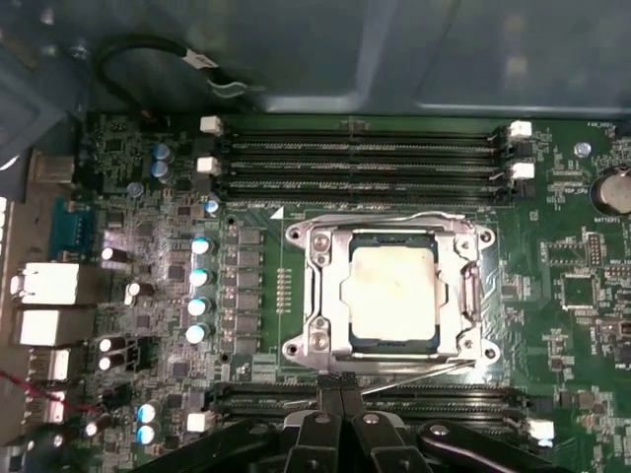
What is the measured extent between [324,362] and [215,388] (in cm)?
5.1

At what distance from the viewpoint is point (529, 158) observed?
19.7 cm

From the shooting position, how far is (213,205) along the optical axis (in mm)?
187

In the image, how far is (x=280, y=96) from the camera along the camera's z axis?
0.194 metres

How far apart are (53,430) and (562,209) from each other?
0.262 m

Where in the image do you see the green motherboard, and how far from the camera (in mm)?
[573, 297], 189 mm

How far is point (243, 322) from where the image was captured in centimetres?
18.0

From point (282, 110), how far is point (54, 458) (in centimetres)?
19.5

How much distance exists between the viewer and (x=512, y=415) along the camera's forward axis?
17.5 centimetres

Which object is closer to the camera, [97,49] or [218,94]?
[97,49]

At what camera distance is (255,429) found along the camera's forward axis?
104 mm

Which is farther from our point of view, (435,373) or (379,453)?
(435,373)

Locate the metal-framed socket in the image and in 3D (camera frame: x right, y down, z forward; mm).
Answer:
(321, 297), at (4, 27, 185)

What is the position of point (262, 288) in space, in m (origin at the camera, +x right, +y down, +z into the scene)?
(-0.025, 0.023, 0.190)

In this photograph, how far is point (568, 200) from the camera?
0.195m

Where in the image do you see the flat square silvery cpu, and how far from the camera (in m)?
(392, 292), 0.181 m

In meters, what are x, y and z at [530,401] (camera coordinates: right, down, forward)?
(0.094, 0.070, 0.167)

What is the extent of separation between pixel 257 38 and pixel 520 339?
177 mm

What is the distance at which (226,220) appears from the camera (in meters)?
0.194
